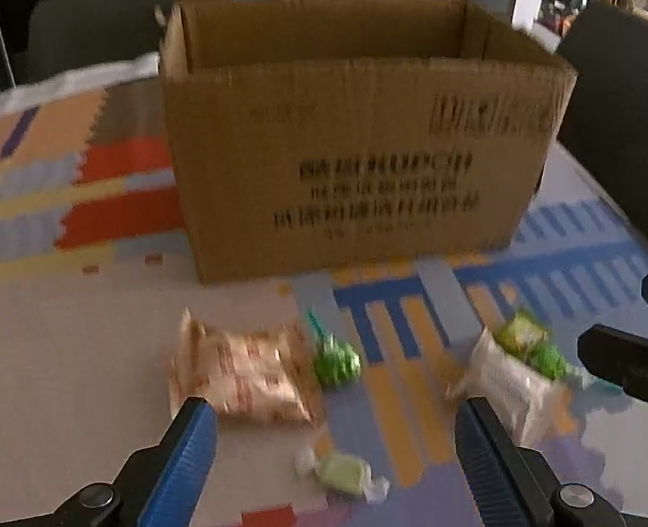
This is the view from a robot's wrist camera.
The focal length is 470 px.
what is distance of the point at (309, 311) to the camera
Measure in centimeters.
The point at (309, 311) sits about 29.3 cm away.
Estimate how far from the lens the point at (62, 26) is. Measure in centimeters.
Close to 62.5 cm.
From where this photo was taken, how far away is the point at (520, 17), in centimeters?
226.9 cm.
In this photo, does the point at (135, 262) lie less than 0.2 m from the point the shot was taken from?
No
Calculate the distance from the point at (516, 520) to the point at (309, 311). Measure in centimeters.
Close to 23.0 cm.
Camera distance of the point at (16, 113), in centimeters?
It's about 51.0 cm away.
